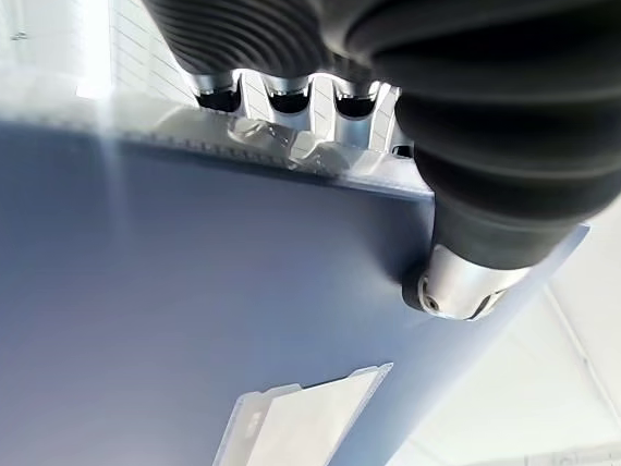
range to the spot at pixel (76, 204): 65 mm.
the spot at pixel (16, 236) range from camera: 63 mm.
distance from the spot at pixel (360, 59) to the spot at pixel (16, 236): 70 mm.
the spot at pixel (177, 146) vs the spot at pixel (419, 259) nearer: The spot at pixel (177, 146).
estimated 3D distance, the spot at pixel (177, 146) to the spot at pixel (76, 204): 21 mm.
